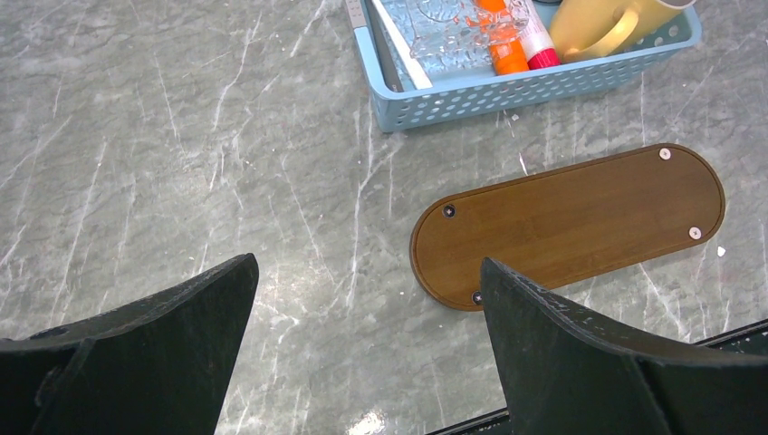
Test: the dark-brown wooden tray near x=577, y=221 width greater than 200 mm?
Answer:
no
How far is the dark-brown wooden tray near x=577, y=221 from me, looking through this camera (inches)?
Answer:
Maybe 14 in.
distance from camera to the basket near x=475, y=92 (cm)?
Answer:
33 cm.
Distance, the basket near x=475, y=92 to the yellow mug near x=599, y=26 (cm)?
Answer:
About 12 cm.
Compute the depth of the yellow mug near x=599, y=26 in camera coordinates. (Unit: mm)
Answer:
Depth: 328 mm.
